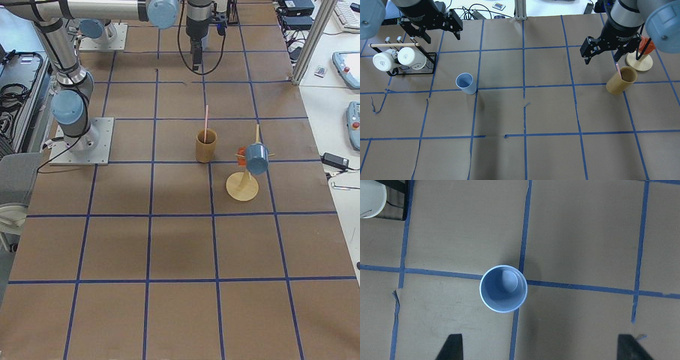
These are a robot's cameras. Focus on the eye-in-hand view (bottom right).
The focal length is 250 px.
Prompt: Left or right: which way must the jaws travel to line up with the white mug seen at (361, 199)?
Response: left

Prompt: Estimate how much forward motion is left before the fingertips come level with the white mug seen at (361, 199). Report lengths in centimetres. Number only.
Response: 23.8

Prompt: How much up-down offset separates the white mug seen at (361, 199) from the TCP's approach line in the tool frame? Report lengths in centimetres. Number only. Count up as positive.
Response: +10.8

